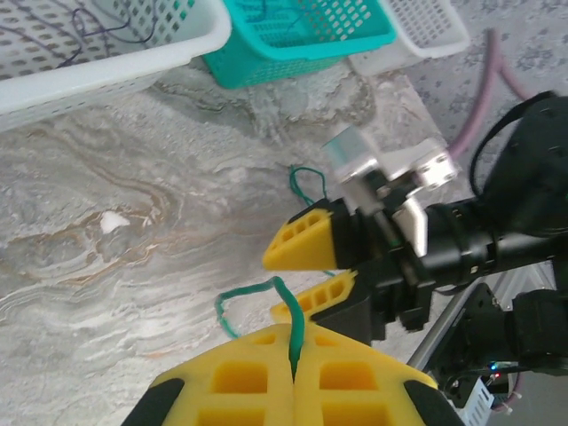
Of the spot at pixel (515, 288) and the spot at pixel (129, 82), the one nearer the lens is the spot at pixel (129, 82).
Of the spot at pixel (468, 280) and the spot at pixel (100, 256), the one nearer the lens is the spot at pixel (468, 280).
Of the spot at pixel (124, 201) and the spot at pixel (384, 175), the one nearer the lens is the spot at pixel (384, 175).
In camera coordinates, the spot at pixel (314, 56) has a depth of 33.9 cm.
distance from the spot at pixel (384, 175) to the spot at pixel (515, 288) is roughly 56.9 cm
